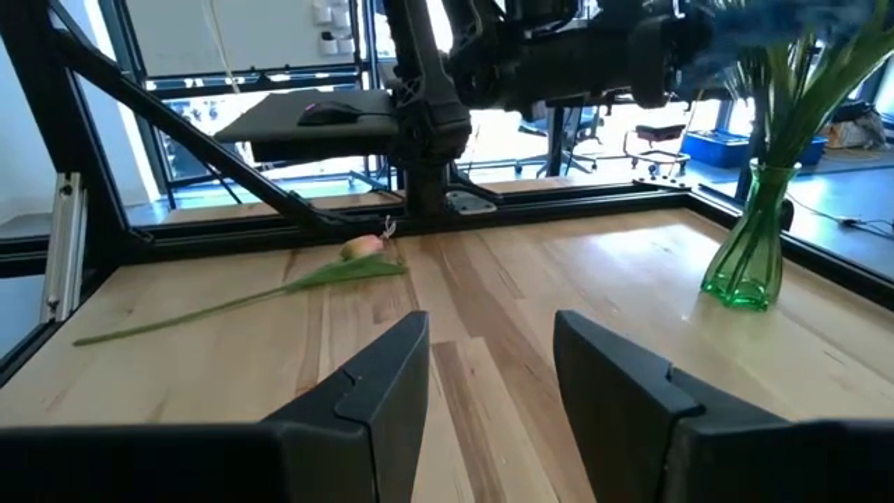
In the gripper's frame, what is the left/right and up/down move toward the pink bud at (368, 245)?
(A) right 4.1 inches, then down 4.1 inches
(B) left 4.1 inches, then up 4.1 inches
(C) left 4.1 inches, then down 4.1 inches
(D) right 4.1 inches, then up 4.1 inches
(C)
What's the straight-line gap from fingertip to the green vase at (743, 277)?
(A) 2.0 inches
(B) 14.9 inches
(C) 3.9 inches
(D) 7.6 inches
(B)
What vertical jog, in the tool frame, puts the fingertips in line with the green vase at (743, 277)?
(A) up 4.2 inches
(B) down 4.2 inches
(B)
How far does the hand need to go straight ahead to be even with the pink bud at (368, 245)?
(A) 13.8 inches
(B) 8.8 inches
(A)
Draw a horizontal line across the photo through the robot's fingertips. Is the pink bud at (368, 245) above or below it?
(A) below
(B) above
(B)
